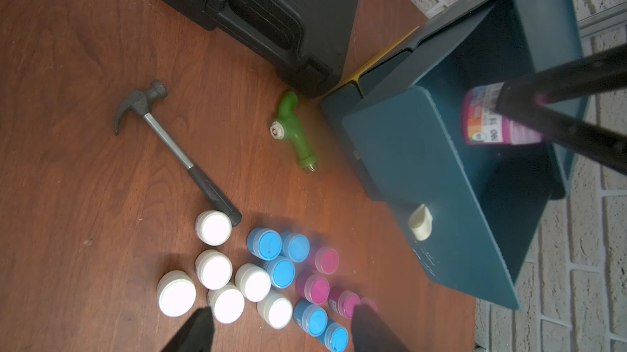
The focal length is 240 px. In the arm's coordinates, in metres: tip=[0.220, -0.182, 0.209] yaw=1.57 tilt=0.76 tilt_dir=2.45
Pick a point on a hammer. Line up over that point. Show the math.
Hammer: pixel (178, 149)
Spot straight below the gripper: (192, 243)
Gap right in the picture ≈ -0.020 m
Gap up in the picture ≈ 0.096 m
Picture right, in the arm's axes = (cos(yaw), sin(yaw)) = (cos(1.57), sin(1.57)) = (0.001, 1.000)
Picture up, in the arm's axes = (-sin(yaw), cos(yaw)) = (-1.000, 0.001)
Move = gap right · picture right + gap up · picture up = -0.020 · (0.001, 1.000) + 0.096 · (-1.000, 0.001) = (-0.096, -0.020) m
New position = tip + move = (0.220, -0.182) + (-0.096, -0.020) = (0.124, -0.202) m
Distance to move = √((-0.096)² + (-0.020)²) = 0.098 m
Lined up already (within 0.02 m)? 0.098 ≥ 0.02, so no
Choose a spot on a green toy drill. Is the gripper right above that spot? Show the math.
Green toy drill: pixel (295, 131)
Spot straight below the gripper: (192, 243)
Gap right in the picture ≈ 0.121 m
Gap up in the picture ≈ 0.132 m
Picture right, in the arm's axes = (cos(yaw), sin(yaw)) = (cos(1.57), sin(1.57)) = (0.001, 1.000)
Picture up, in the arm's axes = (-sin(yaw), cos(yaw)) = (-1.000, 0.001)
Move = gap right · picture right + gap up · picture up = 0.121 · (0.001, 1.000) + 0.132 · (-1.000, 0.001) = (-0.132, 0.121) m
New position = tip + move = (0.220, -0.182) + (-0.132, 0.121) = (0.088, -0.061) m
Distance to move = √((-0.132)² + 0.121²) = 0.179 m
Lined up (within 0.02 m)? 0.179 ≥ 0.02, so no
